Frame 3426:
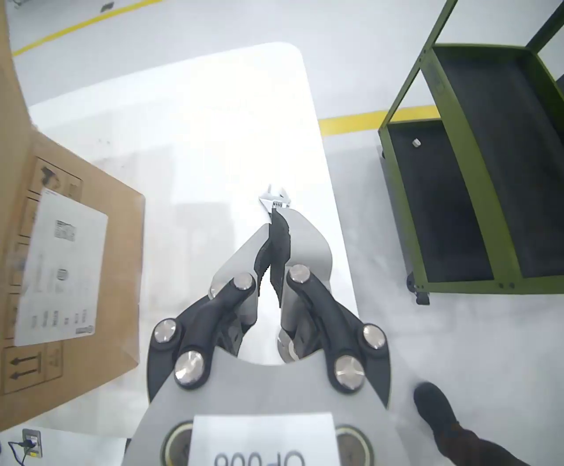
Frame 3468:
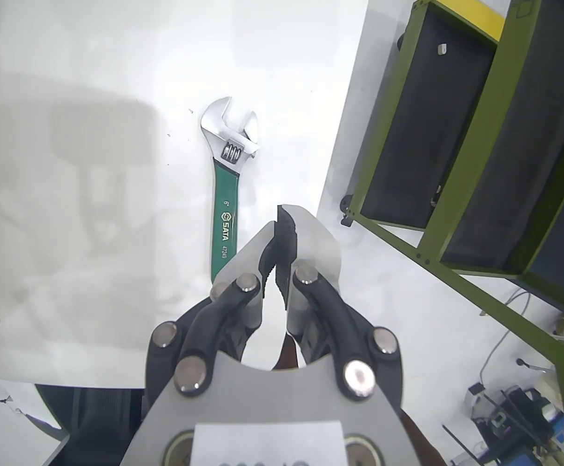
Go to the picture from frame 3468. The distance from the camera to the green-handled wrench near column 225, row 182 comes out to 0.161 metres.
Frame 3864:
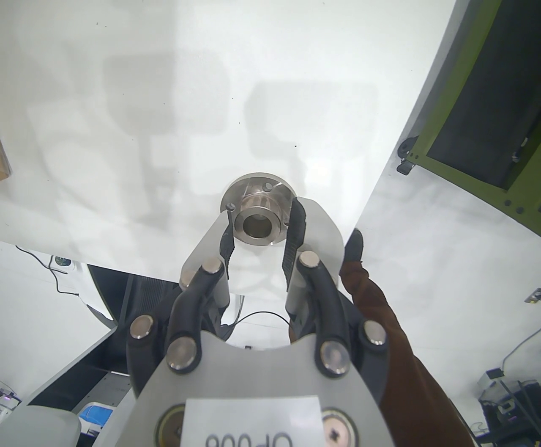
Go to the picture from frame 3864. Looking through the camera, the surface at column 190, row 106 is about 0.115 metres away.
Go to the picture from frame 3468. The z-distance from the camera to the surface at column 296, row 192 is 0.185 metres.
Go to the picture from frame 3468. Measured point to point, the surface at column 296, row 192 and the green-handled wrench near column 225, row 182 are 0.058 metres apart.
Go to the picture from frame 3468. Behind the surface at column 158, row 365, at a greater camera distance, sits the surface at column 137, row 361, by 0.167 metres.
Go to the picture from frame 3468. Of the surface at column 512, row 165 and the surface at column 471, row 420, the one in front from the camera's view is the surface at column 512, row 165.
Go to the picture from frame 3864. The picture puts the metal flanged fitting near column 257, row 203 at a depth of 0.133 metres.
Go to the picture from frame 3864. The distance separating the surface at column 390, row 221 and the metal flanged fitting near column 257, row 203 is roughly 0.878 metres.
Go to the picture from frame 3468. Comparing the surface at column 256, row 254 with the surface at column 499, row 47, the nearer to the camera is the surface at column 256, row 254.
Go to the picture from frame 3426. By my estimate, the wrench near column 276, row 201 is 0.286 metres from the camera.
